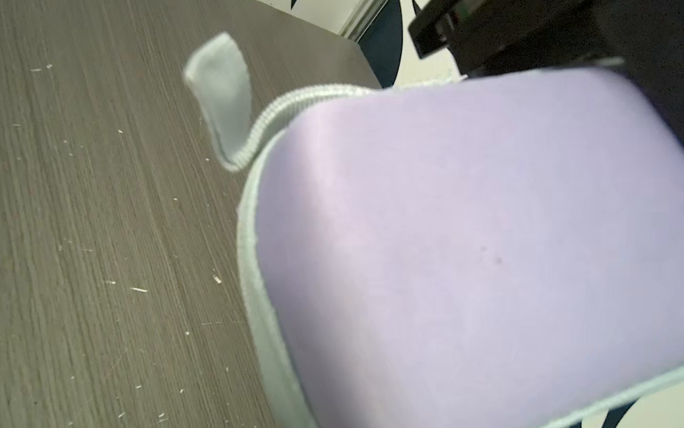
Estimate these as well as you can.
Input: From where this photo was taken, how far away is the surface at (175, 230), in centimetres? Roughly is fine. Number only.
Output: 26
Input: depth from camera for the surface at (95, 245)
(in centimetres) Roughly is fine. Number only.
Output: 22
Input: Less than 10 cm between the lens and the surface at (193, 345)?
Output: no
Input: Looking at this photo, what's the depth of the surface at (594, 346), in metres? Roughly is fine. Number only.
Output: 0.07
